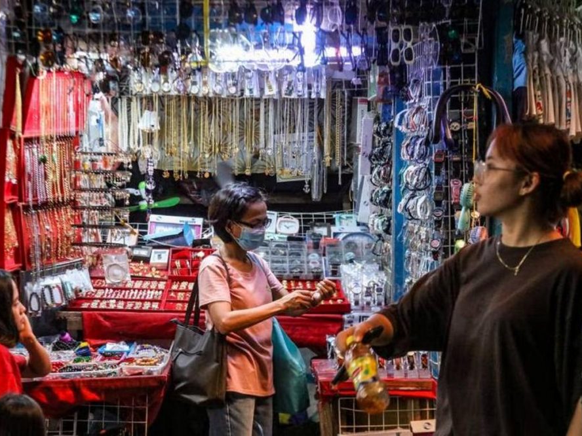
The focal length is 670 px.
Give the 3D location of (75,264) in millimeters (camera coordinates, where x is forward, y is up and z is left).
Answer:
(4228, -298, 1370)

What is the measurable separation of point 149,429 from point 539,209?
2.92 metres

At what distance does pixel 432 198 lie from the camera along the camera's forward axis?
3651 millimetres

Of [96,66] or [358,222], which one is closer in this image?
[96,66]

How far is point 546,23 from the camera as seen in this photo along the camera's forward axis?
10.8 ft

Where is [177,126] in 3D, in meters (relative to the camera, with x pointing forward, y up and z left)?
(6.09, 0.84, 1.03)

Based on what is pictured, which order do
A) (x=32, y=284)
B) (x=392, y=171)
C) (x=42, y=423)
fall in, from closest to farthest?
(x=42, y=423)
(x=32, y=284)
(x=392, y=171)

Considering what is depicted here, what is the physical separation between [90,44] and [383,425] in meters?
2.50

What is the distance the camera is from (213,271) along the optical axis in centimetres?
280

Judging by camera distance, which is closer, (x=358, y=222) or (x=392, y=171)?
(x=392, y=171)

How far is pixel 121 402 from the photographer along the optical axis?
3.42 meters

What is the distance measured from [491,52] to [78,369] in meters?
2.66

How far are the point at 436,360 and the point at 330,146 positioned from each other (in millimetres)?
3053

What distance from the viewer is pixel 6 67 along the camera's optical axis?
3.37 metres

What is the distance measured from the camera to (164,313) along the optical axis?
13.3 feet

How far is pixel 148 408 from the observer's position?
3385 mm

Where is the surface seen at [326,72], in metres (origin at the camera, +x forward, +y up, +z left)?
(5.58, 1.22, -0.29)

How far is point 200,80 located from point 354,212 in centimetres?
175

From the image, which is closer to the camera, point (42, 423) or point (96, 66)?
point (42, 423)

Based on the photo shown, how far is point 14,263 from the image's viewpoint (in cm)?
356

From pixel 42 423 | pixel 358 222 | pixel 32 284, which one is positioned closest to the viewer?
pixel 42 423

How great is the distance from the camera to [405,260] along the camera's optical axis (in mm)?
4379

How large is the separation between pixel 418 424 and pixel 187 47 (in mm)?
2257
